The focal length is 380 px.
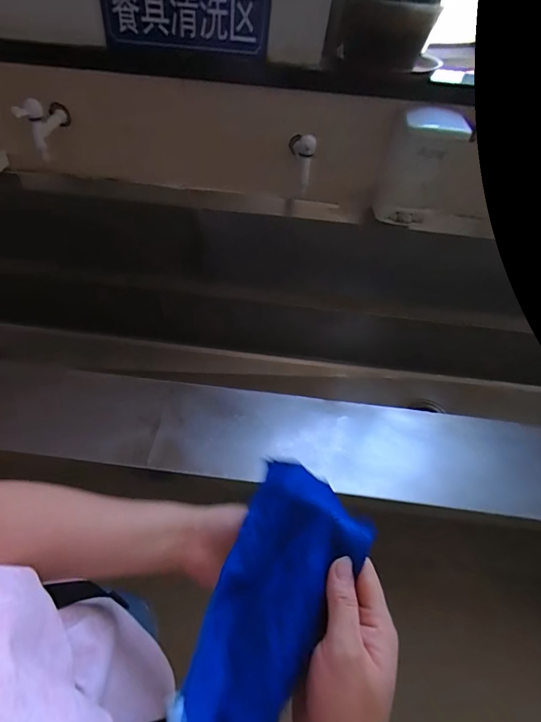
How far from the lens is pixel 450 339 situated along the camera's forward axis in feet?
3.321

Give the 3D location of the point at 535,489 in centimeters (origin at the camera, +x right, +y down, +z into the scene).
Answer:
(42.9, 21.2, 67.1)

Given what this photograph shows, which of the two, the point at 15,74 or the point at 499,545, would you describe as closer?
the point at 15,74

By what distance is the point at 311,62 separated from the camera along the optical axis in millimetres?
657

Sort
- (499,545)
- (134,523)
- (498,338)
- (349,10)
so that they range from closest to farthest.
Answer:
(134,523) < (349,10) < (498,338) < (499,545)

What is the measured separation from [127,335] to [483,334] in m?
0.948

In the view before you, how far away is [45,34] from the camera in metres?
0.669

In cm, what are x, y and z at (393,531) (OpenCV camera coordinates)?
(44.6, 63.3, 146.2)

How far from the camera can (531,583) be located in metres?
1.363

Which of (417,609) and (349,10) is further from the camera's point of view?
(417,609)

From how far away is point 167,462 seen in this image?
2.118ft

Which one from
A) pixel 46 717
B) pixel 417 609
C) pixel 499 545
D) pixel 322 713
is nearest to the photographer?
pixel 46 717

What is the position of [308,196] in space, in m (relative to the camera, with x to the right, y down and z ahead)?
(0.077, -0.362, 0.843)

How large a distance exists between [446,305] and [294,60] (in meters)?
0.613

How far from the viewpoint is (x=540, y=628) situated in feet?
4.142

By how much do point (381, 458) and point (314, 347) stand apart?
0.420m

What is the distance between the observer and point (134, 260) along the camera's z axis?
97.5 centimetres

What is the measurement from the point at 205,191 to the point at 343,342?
1.712ft

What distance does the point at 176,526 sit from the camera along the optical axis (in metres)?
0.377

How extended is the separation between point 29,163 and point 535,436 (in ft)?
3.794

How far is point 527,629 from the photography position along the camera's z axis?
49.67 inches

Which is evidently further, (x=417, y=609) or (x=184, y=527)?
(x=417, y=609)

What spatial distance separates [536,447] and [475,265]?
389mm
